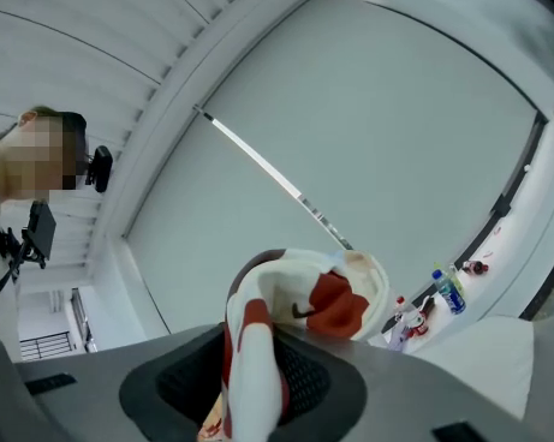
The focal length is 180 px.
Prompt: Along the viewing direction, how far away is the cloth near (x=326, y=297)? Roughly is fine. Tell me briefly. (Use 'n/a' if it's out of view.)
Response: The camera is 0.1 m from the cloth near (x=326, y=297).

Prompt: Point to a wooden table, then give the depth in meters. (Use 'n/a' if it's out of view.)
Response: n/a

